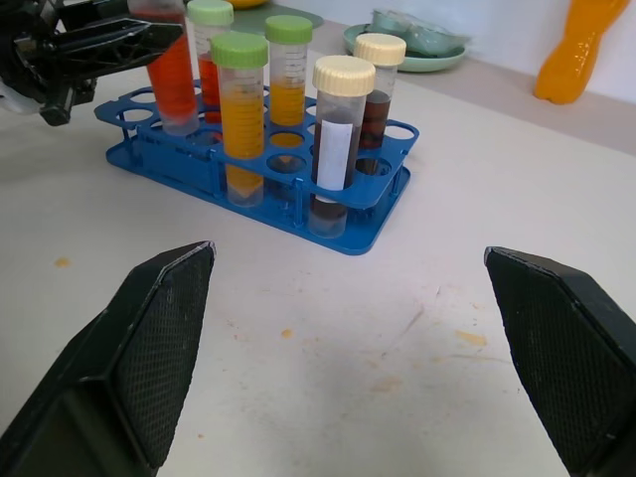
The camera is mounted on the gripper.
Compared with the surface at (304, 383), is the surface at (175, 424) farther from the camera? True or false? false
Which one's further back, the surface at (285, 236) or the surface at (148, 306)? That would be the surface at (285, 236).
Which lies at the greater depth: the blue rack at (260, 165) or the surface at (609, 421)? My answer is the blue rack at (260, 165).
